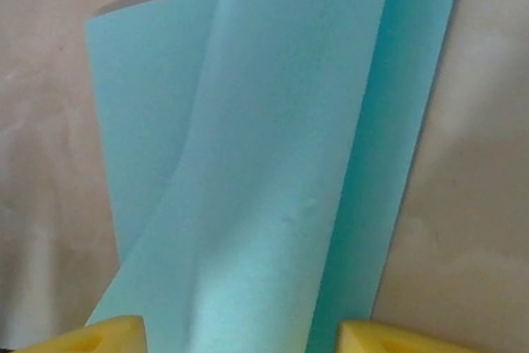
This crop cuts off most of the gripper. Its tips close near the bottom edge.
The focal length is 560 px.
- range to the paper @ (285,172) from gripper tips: 3.1 centimetres.
